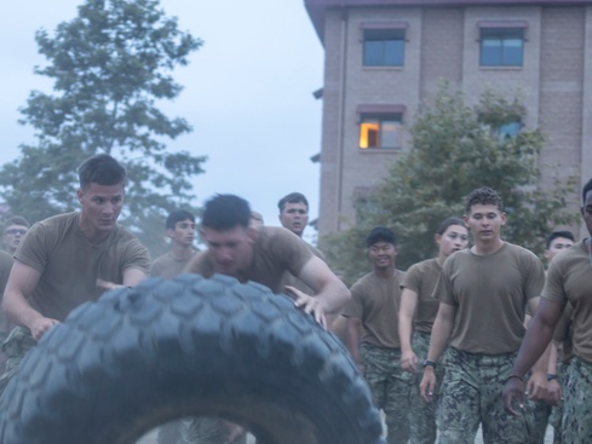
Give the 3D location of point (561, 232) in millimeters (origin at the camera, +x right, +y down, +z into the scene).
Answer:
(2104, 89, 9028)

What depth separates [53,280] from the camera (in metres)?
5.61

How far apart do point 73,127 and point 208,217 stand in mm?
29696

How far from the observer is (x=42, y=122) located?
112 ft

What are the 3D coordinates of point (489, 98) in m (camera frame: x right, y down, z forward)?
(5.21, -3.33, 30.55)

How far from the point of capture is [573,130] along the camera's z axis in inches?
1447

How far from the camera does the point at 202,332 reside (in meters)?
3.86

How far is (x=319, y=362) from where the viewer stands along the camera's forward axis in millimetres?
3987

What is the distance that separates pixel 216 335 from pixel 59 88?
104 ft

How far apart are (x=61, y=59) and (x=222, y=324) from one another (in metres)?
32.4

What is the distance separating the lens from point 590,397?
5169 millimetres

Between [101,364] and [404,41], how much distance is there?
34.0 m

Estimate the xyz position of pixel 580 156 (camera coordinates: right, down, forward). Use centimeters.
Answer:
(910, -209, 3651)

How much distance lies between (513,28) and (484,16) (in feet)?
3.32

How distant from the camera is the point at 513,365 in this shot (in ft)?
19.2

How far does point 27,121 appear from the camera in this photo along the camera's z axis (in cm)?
3415

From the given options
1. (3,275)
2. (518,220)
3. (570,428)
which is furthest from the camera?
(518,220)

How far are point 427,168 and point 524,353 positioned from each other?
23279mm

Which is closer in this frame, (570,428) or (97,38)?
(570,428)

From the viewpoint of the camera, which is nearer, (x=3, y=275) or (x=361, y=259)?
(x=3, y=275)

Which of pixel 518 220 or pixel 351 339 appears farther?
pixel 518 220

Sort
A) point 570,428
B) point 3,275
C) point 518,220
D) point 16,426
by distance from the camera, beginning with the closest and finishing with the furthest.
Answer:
point 16,426
point 570,428
point 3,275
point 518,220

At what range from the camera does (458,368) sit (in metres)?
6.43
